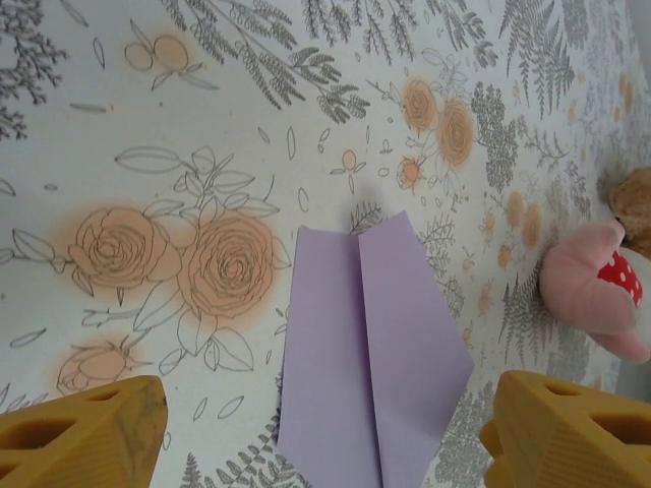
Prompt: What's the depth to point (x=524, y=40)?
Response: 0.304 m.

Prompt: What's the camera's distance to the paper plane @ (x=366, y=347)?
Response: 0.215 m.

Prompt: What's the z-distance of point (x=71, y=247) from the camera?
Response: 0.120 m.

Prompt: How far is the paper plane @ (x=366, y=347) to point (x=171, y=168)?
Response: 0.136 m.

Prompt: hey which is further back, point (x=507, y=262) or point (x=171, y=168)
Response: Point (x=507, y=262).

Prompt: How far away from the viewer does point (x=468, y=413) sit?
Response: 0.302 m.

